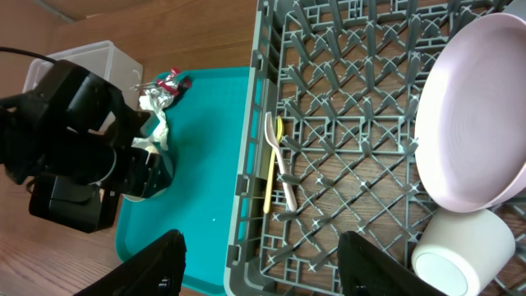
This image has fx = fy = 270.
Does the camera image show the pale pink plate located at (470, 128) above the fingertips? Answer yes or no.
Yes
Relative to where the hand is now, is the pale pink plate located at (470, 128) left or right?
Right
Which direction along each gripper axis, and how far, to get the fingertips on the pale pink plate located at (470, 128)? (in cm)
23.2 centimetres to the right / 3.3 centimetres down / 20.6 centimetres forward
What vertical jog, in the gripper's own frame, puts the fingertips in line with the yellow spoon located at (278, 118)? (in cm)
7.1 centimetres down
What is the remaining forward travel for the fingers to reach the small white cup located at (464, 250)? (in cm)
11.1 centimetres
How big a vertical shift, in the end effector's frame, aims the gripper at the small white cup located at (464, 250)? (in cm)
11.7 centimetres down
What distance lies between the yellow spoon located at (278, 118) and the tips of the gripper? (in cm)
36.0 centimetres
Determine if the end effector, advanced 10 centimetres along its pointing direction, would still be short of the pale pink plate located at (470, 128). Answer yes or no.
Yes
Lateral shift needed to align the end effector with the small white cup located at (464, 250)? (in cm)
18.7 centimetres to the right
